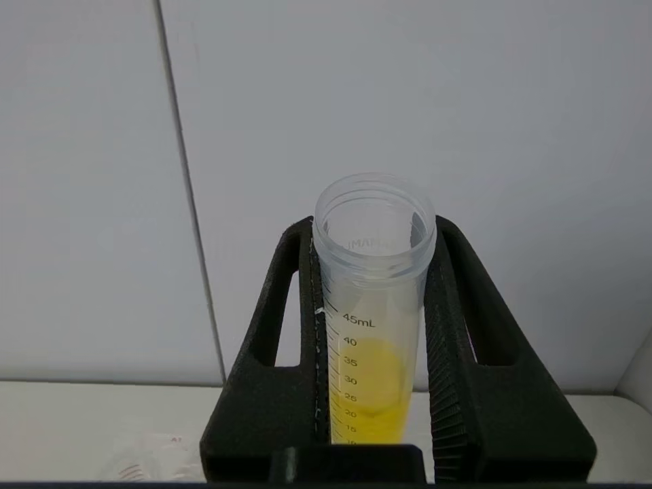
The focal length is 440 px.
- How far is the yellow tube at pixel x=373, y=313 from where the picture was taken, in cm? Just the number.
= 11.1
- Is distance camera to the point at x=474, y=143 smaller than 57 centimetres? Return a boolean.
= true
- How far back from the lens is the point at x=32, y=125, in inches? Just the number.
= 11.5
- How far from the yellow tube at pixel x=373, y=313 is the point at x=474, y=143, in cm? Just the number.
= 22.5
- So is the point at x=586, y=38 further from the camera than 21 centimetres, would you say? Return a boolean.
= true
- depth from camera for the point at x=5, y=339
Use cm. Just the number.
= 40.8
